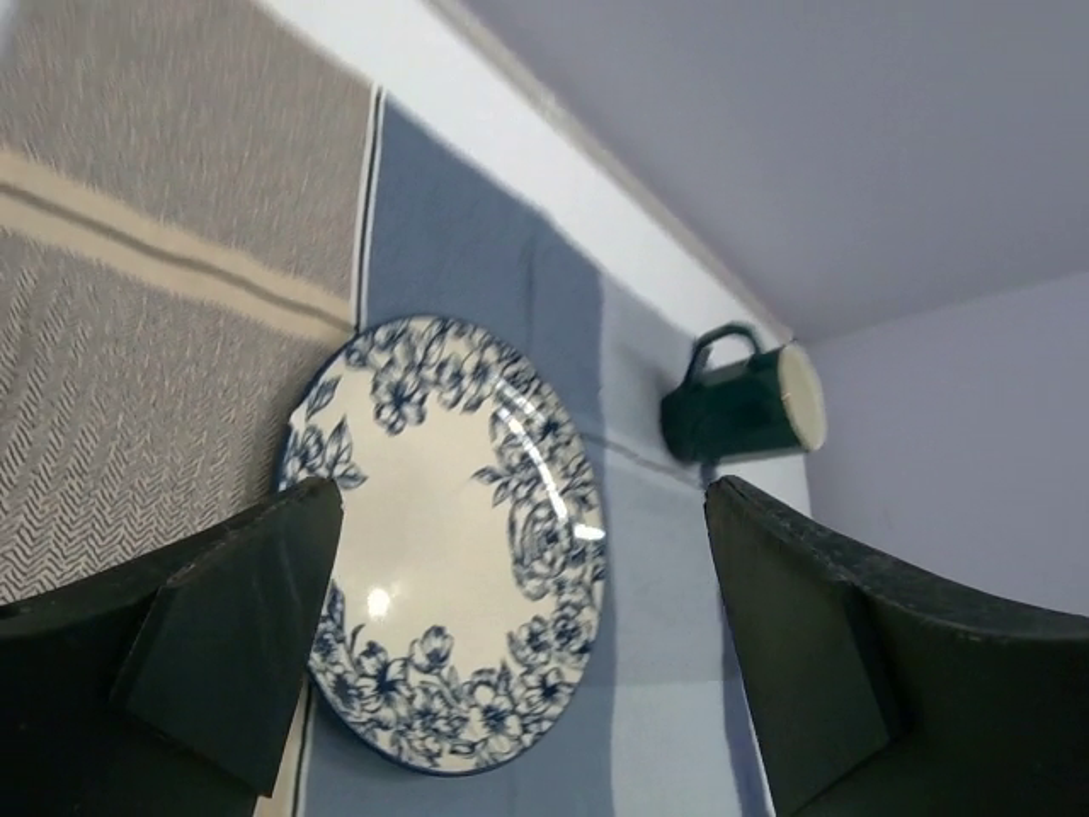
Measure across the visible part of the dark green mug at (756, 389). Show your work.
Real size ≈ 12.3 cm
Edge pixels: (663, 401), (820, 381)
Size in pixels = √((820 - 663)² + (401 - 381)²) = 158 px
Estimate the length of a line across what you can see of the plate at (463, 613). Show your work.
Real size ≈ 21.2 cm
Edge pixels: (410, 319), (485, 769)
Size in pixels = √((485 - 410)² + (769 - 319)²) = 456 px
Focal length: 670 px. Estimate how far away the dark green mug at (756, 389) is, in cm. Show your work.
Depth = focal length · real size / size in pixels = 670 · 12.3 / 158 = 52.2 cm
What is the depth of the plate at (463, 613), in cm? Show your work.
Depth = focal length · real size / size in pixels = 670 · 21.2 / 456 = 31.1 cm
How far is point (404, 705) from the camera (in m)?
0.285
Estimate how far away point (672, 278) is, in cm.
62.8
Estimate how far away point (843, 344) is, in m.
0.900
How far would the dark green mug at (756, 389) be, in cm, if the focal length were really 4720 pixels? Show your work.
Depth = focal length · real size / size in pixels = 4720 · 12.3 / 158 = 367.4 cm
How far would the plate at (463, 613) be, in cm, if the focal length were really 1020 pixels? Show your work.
Depth = focal length · real size / size in pixels = 1020 · 21.2 / 456 = 47.4 cm
